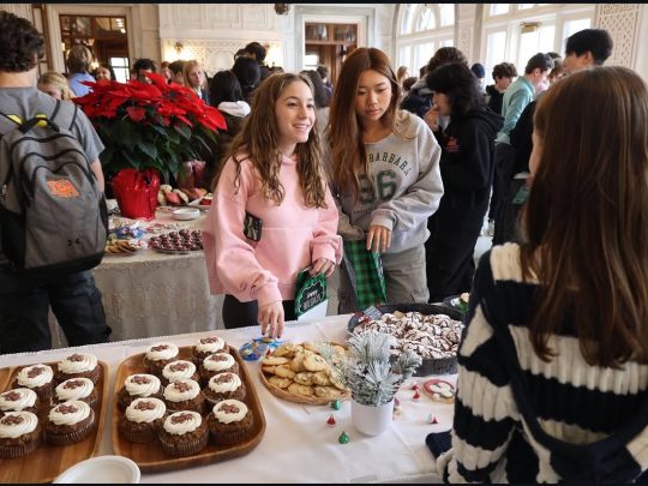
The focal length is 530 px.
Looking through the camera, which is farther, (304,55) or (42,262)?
(304,55)

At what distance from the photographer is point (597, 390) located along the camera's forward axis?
0.80 m

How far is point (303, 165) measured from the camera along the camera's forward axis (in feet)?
5.70

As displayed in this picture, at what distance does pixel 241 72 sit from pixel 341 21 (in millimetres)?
11985

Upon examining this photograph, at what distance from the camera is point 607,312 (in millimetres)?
752

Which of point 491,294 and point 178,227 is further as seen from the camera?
point 178,227

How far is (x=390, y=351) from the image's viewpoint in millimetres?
1271

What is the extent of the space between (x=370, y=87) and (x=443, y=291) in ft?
4.56

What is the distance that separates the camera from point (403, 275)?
82.9 inches

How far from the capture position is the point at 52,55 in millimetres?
11935

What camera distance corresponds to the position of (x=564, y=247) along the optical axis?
2.51 feet

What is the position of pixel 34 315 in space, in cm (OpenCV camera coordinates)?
(-99, 25, 181)

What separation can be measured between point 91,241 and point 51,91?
6.96 ft

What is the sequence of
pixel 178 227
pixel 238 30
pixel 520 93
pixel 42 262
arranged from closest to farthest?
1. pixel 42 262
2. pixel 178 227
3. pixel 520 93
4. pixel 238 30

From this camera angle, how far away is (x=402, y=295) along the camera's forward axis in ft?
6.95

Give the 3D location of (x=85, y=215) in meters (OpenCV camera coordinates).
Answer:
(-0.78, -0.09, 1.72)

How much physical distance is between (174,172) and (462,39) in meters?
9.98

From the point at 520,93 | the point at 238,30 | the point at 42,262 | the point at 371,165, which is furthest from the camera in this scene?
the point at 238,30

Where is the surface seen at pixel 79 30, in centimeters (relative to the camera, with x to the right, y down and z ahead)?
(-596, -519, 1288)

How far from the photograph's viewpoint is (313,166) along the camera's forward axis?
1.75 meters

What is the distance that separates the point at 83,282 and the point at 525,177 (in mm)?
2866

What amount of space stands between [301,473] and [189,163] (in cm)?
222

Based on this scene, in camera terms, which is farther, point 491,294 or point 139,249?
point 139,249
